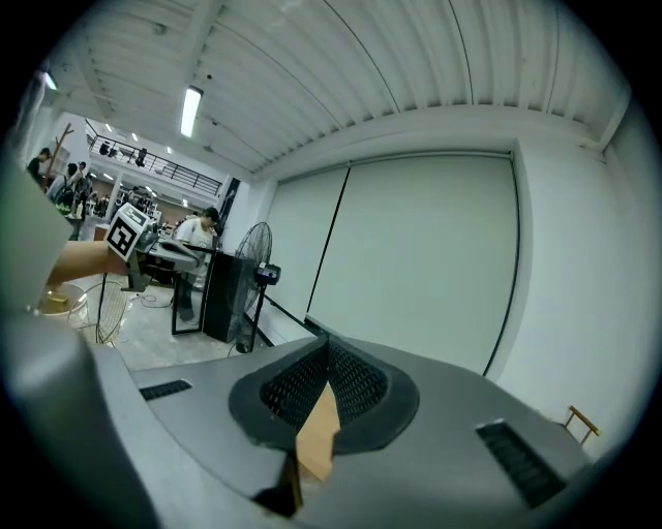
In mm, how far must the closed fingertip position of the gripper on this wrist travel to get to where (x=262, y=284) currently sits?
1225

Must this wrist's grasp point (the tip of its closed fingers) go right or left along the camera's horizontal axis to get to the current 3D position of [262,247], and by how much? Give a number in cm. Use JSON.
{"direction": "left", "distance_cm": 53.1}

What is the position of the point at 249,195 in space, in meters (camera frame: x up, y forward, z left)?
(1.574, 3.338, 1.916)

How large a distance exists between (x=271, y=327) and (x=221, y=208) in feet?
21.14

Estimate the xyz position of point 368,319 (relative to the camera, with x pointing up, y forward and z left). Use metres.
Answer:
(-0.521, 1.311, -0.347)

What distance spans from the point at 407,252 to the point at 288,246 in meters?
1.62

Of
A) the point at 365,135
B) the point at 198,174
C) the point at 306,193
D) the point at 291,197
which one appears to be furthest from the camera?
the point at 198,174

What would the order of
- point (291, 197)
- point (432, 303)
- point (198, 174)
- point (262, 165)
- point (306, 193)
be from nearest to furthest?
point (432, 303) < point (306, 193) < point (291, 197) < point (262, 165) < point (198, 174)

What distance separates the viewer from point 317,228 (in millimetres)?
1932

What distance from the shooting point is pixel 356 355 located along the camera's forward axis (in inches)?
3.33

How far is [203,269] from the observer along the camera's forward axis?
4.889 ft

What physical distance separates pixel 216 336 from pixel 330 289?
1520 mm

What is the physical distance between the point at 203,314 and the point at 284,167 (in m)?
2.56

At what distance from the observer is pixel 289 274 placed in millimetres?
2090

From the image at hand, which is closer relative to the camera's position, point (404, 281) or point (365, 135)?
point (404, 281)

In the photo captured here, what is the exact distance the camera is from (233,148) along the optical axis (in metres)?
2.35

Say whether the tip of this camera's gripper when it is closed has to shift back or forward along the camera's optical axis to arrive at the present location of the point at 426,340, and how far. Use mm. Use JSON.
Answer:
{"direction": "forward", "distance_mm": 887}

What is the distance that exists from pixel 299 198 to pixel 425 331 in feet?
7.65

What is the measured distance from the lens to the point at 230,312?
1.57 meters

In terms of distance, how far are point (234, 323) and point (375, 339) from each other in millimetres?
1628

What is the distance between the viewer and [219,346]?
1448mm

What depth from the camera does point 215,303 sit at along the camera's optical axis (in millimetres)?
1549

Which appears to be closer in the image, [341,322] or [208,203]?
[341,322]

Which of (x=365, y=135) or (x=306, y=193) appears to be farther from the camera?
(x=306, y=193)

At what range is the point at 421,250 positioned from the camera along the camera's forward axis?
115.3cm

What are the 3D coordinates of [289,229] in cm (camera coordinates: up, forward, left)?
(48.0, 231.2, 62.0)

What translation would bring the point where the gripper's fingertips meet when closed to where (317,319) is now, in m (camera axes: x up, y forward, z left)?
(-0.596, 1.548, 0.133)
